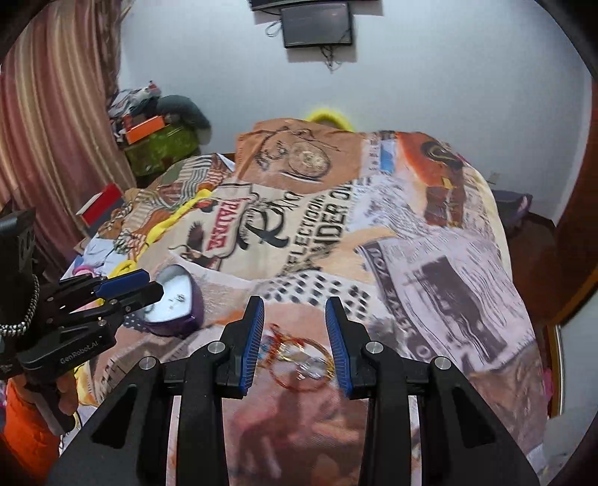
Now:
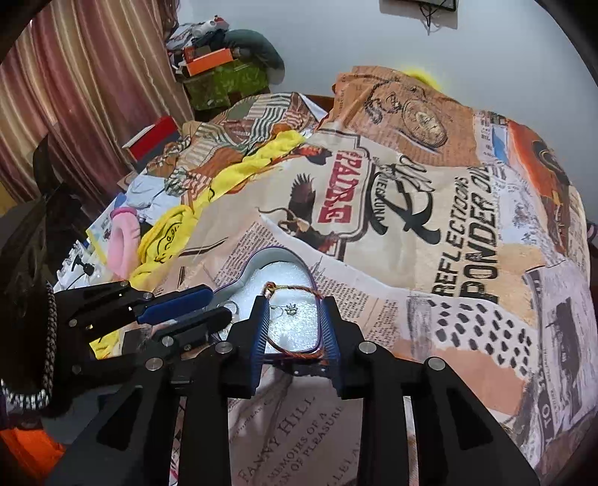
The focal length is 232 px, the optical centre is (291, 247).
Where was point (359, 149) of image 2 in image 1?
[251, 194]
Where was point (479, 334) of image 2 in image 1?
[301, 292]
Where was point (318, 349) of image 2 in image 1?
[192, 314]
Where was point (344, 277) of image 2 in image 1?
[219, 280]
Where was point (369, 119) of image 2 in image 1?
[259, 169]
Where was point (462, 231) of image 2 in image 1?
[309, 233]
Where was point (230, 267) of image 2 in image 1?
hidden
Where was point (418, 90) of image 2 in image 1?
[305, 132]
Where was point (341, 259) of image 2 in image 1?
[219, 270]
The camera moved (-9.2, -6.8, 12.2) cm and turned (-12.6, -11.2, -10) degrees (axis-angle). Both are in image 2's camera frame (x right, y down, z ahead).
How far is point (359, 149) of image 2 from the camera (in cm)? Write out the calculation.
Match in image 1: (251, 194)
Lens distortion: too large to triangulate
Depth ≈ 41.9 cm
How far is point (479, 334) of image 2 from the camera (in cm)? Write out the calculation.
Match in image 1: (301, 292)
Lens distortion: too large to triangulate
Depth ≈ 12.7 cm
